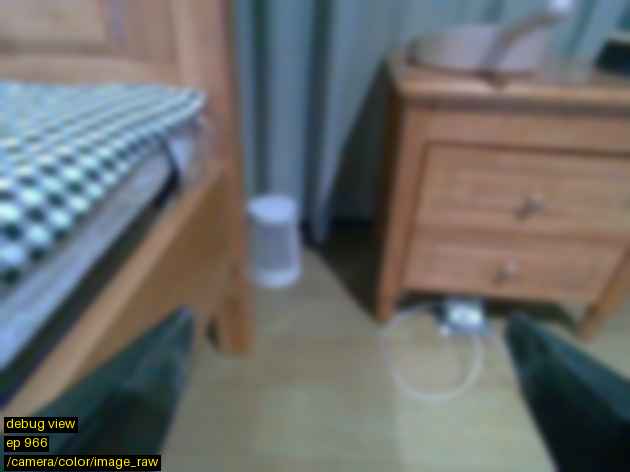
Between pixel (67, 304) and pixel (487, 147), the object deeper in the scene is pixel (487, 147).
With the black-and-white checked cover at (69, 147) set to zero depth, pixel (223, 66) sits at 177mm.
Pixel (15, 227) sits 222mm from the camera.
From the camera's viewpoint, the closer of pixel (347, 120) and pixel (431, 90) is pixel (431, 90).
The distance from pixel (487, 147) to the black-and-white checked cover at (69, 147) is 562mm.
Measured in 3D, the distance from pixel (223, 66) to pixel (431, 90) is 292mm.
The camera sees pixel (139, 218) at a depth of 365mm.
